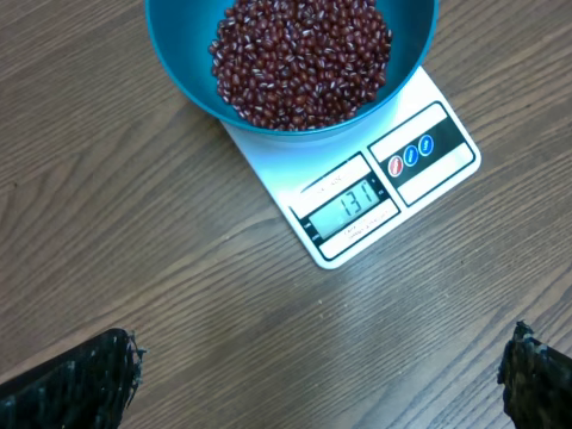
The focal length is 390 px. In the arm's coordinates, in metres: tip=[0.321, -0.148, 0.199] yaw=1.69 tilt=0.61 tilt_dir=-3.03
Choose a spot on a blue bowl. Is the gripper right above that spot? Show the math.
Blue bowl: pixel (182, 19)
Spot straight below the gripper: (319, 300)
Error right in the image ≈ -0.090 m
Error up in the image ≈ 0.181 m
Image right, in the arm's axes = (cos(yaw), sin(yaw)) = (cos(1.69), sin(1.69)) = (-0.119, 0.993)
Image up, in the arm's axes = (-sin(yaw), cos(yaw)) = (-0.993, -0.119)
Move = error right × image right + error up × image up = -0.090 × (-0.119, 0.993) + 0.181 × (-0.993, -0.119) = (-0.169, -0.111) m
Goal = tip + move = (0.321, -0.148) + (-0.169, -0.111) = (0.152, -0.259) m
Distance to move = √((-0.169)² + (-0.111)²) = 0.202 m
Lined up (within 0.02 m)? 0.202 ≥ 0.02, so no
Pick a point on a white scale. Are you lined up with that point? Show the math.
White scale: pixel (352, 180)
Spot straight below the gripper: (319, 300)
Error right in the image ≈ 0.024 m
Error up in the image ≈ 0.089 m
Image right, in the arm's axes = (cos(yaw), sin(yaw)) = (cos(1.69), sin(1.69)) = (-0.119, 0.993)
Image up, in the arm's axes = (-sin(yaw), cos(yaw)) = (-0.993, -0.119)
Move = error right × image right + error up × image up = 0.024 × (-0.119, 0.993) + 0.089 × (-0.993, -0.119) = (-0.091, 0.013) m
Goal = tip + move = (0.321, -0.148) + (-0.091, 0.013) = (0.230, -0.135) m
Distance to move = √((-0.091)² + 0.013²) = 0.092 m
Lined up (within 0.02 m)? 0.092 ≥ 0.02, so no
